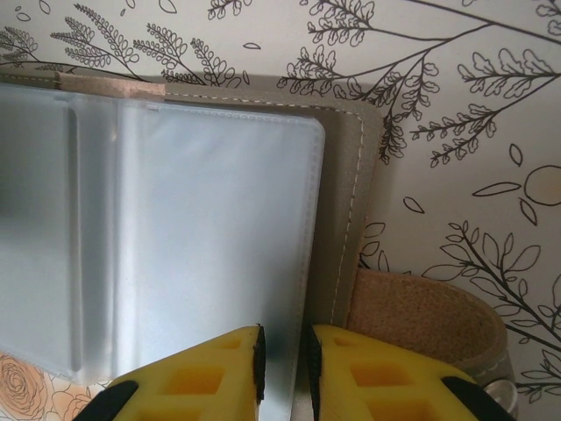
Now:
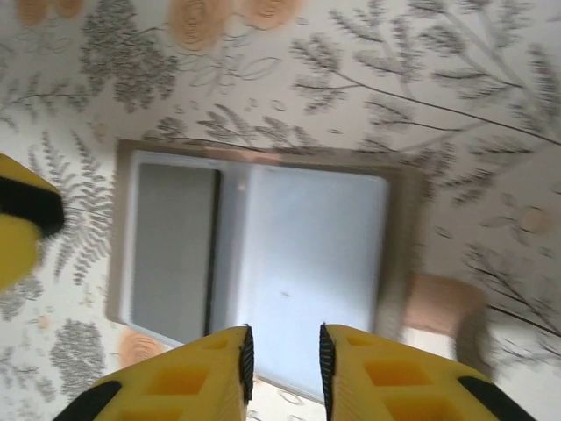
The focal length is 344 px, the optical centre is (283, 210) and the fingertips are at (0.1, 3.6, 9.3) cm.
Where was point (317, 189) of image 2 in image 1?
[222, 138]
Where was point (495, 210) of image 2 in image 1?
[494, 172]
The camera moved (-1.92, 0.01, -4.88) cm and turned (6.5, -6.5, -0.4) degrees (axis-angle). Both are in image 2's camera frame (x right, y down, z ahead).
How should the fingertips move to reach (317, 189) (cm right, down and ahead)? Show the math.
Match in image 1: (222, 138)
Lens distortion: small
With the camera's turn undone = (222, 138) rotated by (-6.5, 6.5, 0.4) degrees = (263, 178)
Parallax in x = 263 − 317 = -54 px
Pixels from centre = 263 − 283 = -20 px
Depth = (focal length × move right − pixels from centre × move ahead) / parallax = (344 × (-1.92) − (-20) × (-4.88)) / (-54) = (-660.48 − 97.6) / (-54) = -758.08 / (-54) = 14.0 cm
Right of the camera = (x − centre x) × depth / focal length = (317 − 283) × 14.0 / 344 = 1.4 cm
Down from the camera = (y − centre y) × depth / focal length = (189 − 210) × 14.0 / 344 = -0.9 cm
Offset = (right, down, depth) − fingertips = (1.4, -0.9, 14.0) − (0.1, 3.6, 9.3) = (1.3, -4.5, 4.7) cm
If I closed now, would that point be between the fingertips? no
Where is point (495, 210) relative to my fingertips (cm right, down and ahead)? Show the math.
Match in image 1: (494, 172)
Lens distortion: small
With the camera's turn undone = (494, 172) rotated by (-6.5, 6.5, 0.4) degrees = (551, 211)
Parallax in x = 551 − 495 = 56 px
Pixels from centre = 551 − 283 = 268 px
Depth = (focal length × move right − pixels from centre × move ahead) / parallax = (344 × (-1.92) − 268 × (-4.88)) / 56 = (-660.48 − (-1307.84)) / 56 = 647.36 / 56 = 11.6 cm
Right of the camera ≈ 7.3 cm
Down from the camera ≈ 0.0 cm
Offset = (right, down, depth) − fingertips = (7.3, 0.0, 11.6) − (0.1, 3.6, 9.3) = (7.2, -3.6, 2.3) cm
If I closed now, would that point be between the fingertips? no
